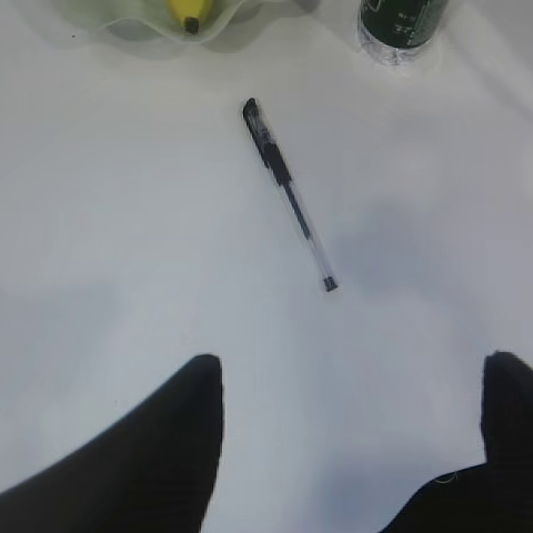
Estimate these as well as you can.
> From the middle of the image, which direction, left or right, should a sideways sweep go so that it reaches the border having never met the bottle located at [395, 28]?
left
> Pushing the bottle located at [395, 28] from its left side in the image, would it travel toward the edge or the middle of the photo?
the edge
